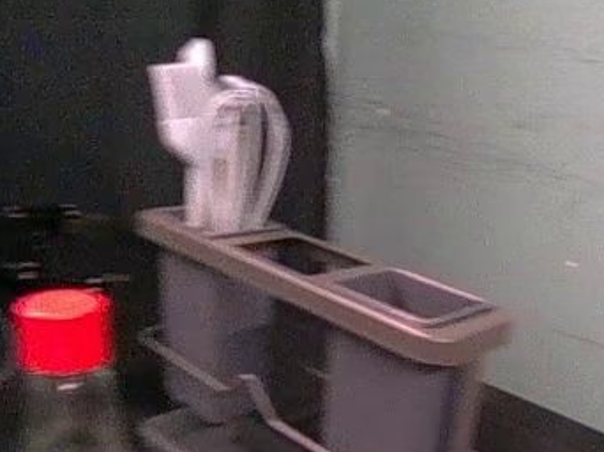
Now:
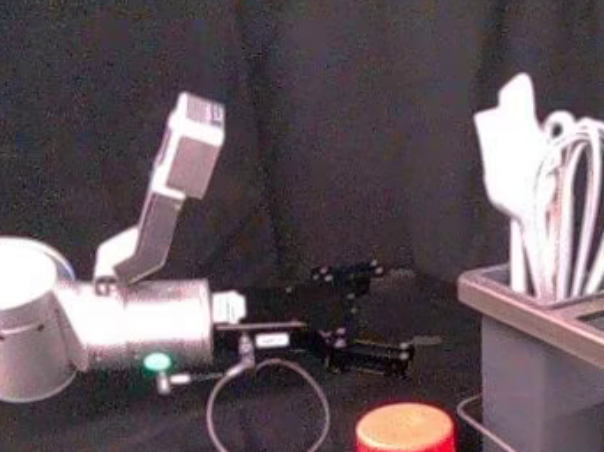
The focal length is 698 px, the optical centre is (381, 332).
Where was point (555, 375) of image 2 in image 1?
[223, 298]
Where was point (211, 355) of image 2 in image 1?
out of view
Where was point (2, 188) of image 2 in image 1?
out of view
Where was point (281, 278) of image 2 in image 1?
out of view
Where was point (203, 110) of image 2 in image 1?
out of view
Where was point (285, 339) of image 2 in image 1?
out of view
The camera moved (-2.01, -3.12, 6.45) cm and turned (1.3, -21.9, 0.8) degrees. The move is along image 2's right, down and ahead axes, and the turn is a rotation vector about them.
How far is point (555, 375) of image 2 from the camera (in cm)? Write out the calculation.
In image 1: (223, 298)
Lens distortion: small
With the camera's turn undone = (223, 298) rotated by (-1.3, 21.9, -0.8) degrees = (493, 315)
Shift in x = 493 - 555 = -62 px
Pixels from centre = 493 - 381 = 112 px
Depth = (focal length * move right - pixels from centre * move ahead) / shift = (698 * (-2.01) - 112 * 6.45) / (-62) = (-1402.98 - 722.4) / (-62) = -2125.38 / (-62) = 34.3 cm
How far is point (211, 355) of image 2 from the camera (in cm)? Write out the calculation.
In image 1: out of view, so can't triangulate
Depth by eye: about 44.6 cm
